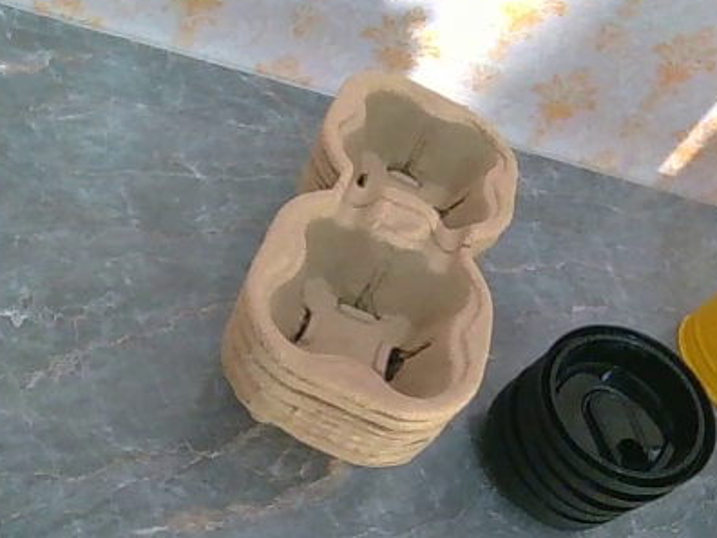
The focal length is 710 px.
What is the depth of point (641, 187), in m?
0.61
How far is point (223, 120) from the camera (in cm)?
44.4
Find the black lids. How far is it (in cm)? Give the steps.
Position in the image: (602, 426)
Endpoints: (500, 488), (688, 368)
Apparent size = sqrt((688 - 500)^2 + (488 - 368)^2) = 223 px
True size: about 11.3 cm
Distance = focal length * true size / apparent size = 710 * 11.3 / 223 = 36.0 cm
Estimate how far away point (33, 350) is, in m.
0.32
